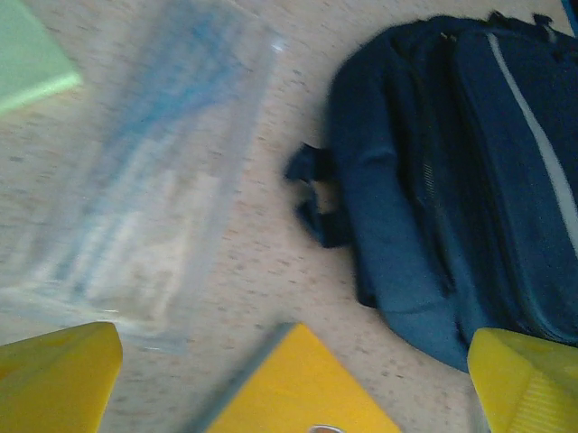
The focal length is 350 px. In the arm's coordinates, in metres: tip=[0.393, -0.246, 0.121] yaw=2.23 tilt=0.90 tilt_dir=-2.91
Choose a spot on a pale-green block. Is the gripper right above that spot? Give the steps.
Pale-green block: pixel (27, 54)
Where the gripper would land: (201, 338)
Offset right in the image ~ -0.102 m
Offset up in the image ~ 0.138 m
Image right, in the arm's axes = (cos(yaw), sin(yaw)) = (cos(2.23), sin(2.23)) = (-0.612, 0.790)
Image up, in the arm's axes = (-sin(yaw), cos(yaw)) = (-0.790, -0.612)
Move = offset right * image right + offset up * image up = -0.102 * (-0.612, 0.790) + 0.138 * (-0.790, -0.612) = (-0.047, -0.165) m
New position = tip + move = (0.393, -0.246) + (-0.047, -0.165) = (0.346, -0.411) m
Length of the move = sqrt((-0.047)**2 + (-0.165)**2) = 0.172 m
Lined up (within 0.02 m)? 0.172 >= 0.02, so no
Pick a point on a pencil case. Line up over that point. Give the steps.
Pencil case: pixel (153, 171)
Where the gripper would land: (201, 338)
Offset right in the image ~ -0.033 m
Offset up in the image ~ 0.088 m
Image right, in the arm's axes = (cos(yaw), sin(yaw)) = (cos(2.23), sin(2.23)) = (-0.612, 0.790)
Image up, in the arm's axes = (-sin(yaw), cos(yaw)) = (-0.790, -0.612)
Move = offset right * image right + offset up * image up = -0.033 * (-0.612, 0.790) + 0.088 * (-0.790, -0.612) = (-0.049, -0.080) m
New position = tip + move = (0.393, -0.246) + (-0.049, -0.080) = (0.344, -0.326) m
Length of the move = sqrt((-0.049)**2 + (-0.080)**2) = 0.094 m
Lined up already (within 0.02 m)? 0.094 >= 0.02, so no
